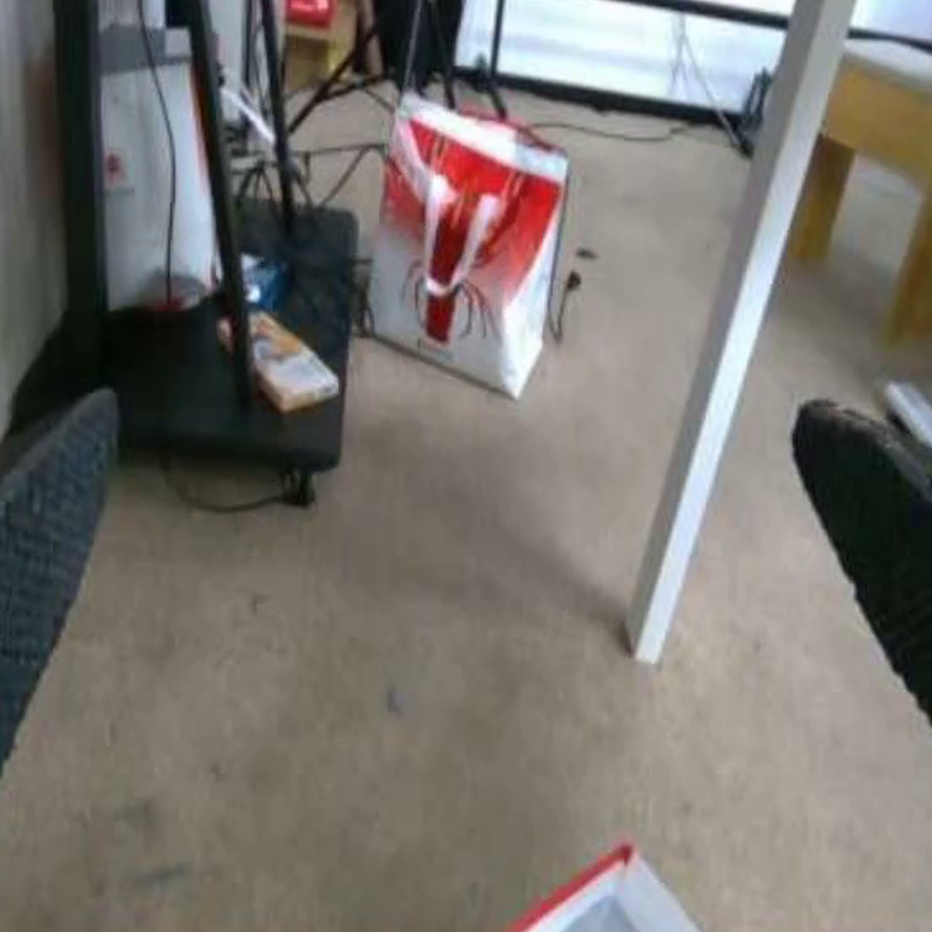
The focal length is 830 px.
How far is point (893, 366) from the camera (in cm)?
167.7
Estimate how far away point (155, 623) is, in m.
0.907
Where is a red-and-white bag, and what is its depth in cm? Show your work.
Position in the image: (466, 240)
Endpoints: (379, 233), (554, 257)
Span in the image = sqrt((554 - 379)^2 + (257 - 233)^2) = 177 px
Actual span ≈ 28.6 cm
Depth = focal length * actual span / span in the image = 830 * 28.6 / 177 = 134.1 cm
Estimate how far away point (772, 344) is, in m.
1.653
